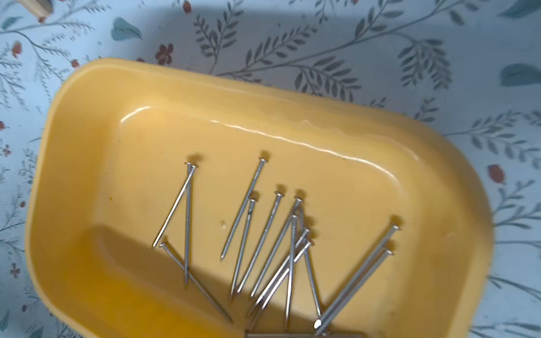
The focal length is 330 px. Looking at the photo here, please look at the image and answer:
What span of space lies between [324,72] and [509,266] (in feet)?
0.459

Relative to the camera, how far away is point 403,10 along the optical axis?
0.226 meters

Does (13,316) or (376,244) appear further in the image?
(13,316)

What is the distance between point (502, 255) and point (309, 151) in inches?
4.36

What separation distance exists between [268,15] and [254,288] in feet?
0.577

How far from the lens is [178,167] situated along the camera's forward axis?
0.805 feet

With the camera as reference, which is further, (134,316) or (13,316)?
(13,316)

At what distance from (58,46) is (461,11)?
0.302 metres

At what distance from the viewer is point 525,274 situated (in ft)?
0.696

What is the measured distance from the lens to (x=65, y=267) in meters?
0.218

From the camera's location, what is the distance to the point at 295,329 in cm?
22.7

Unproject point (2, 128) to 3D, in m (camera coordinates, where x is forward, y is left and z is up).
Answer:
(0.288, 0.276, 0.041)

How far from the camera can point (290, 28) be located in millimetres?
237

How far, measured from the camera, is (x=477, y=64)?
21.9cm

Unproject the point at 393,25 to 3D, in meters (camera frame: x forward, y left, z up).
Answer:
(0.226, -0.068, 0.079)

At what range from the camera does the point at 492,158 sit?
0.216m

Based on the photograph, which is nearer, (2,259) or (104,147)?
(104,147)
